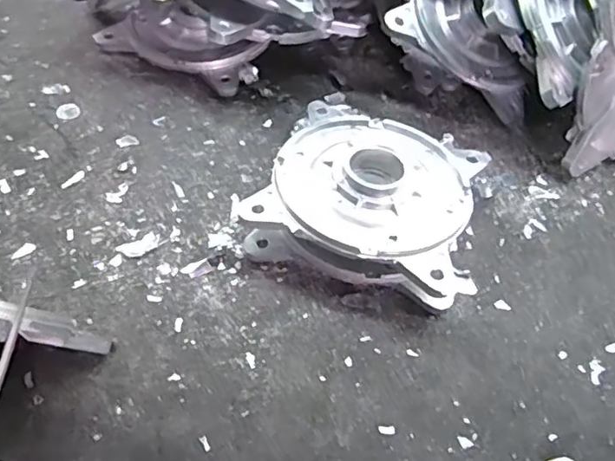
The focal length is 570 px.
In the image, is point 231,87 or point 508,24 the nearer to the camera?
point 508,24

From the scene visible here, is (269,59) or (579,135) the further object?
(269,59)

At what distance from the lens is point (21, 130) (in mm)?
449

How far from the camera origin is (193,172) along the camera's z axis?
1.453ft

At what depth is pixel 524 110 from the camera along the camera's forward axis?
1.638ft

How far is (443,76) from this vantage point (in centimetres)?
52.2

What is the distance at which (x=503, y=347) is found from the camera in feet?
1.25

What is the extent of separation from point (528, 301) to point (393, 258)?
0.11 meters

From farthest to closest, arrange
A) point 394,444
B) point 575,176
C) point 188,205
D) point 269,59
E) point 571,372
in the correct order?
point 269,59
point 575,176
point 188,205
point 571,372
point 394,444

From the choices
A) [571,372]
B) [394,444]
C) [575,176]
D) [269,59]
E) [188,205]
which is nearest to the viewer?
[394,444]

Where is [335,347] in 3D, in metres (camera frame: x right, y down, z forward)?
(0.018, 0.076, 0.370)

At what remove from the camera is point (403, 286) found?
0.39 metres

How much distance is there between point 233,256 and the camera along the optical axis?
0.40 m

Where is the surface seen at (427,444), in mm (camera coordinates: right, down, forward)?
(71, 126, 341)

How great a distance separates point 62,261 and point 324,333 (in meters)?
0.18

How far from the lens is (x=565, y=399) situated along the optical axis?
365 mm

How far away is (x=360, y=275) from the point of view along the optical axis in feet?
1.28

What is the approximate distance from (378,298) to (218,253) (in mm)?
116

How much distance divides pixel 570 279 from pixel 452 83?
0.681 feet

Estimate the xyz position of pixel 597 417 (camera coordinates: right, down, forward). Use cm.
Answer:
(17.9, 11.6, 36.0)

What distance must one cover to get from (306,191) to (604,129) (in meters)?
0.24

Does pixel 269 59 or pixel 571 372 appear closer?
pixel 571 372

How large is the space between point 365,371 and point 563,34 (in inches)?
12.13
